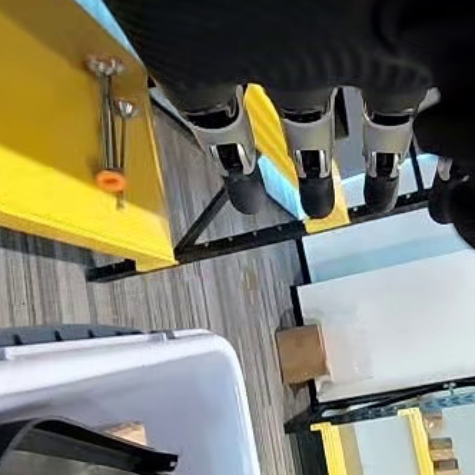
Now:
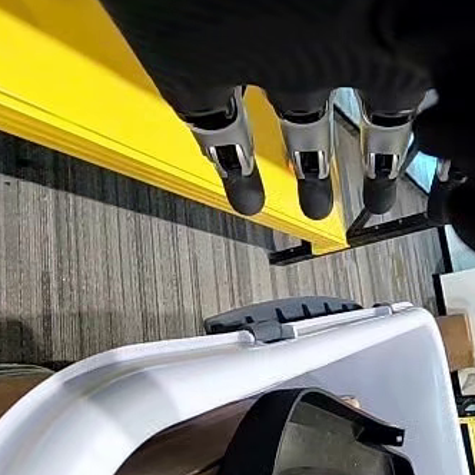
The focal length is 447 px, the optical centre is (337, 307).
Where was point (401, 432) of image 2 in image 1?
[174, 458]
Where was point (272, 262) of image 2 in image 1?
[90, 279]
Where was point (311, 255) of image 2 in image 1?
[137, 271]
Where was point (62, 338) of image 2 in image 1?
out of view
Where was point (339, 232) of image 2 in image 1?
[165, 248]
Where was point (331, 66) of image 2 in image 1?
on the gripper
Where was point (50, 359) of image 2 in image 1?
out of view
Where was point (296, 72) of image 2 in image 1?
on the gripper
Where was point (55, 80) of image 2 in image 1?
out of view
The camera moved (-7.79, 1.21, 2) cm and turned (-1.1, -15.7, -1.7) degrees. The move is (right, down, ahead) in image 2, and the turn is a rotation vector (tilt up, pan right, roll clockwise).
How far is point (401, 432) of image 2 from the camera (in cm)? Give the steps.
Match in image 1: (174, 458)
Lens distortion: small
Corrected for the turn = (174, 458) rotated by (1.1, 15.7, 1.7) degrees = (300, 437)
Disparity in x = 300 - 401 = -101 px
Pixels from centre = 300 - 337 = -37 px
Depth = (focal length · move right - pixels from centre · move ahead) / disparity = (447 · (-7.79) - (-37) · 2) / (-101) = (-3482.13 - (-74)) / (-101) = -3408.13 / (-101) = 33.7 cm
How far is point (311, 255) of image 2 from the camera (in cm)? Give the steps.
Match in image 1: (137, 271)
Lens distortion: small
Corrected for the turn = (137, 271) rotated by (1.1, 15.7, 1.7) degrees = (272, 262)
Disparity in x = 272 - 311 = -39 px
Pixels from centre = 272 - 337 = -65 px
Depth = (focal length · move right - pixels from centre · move ahead) / disparity = (447 · (-7.79) - (-65) · 2) / (-39) = (-3482.13 - (-130)) / (-39) = -3352.13 / (-39) = 86.0 cm
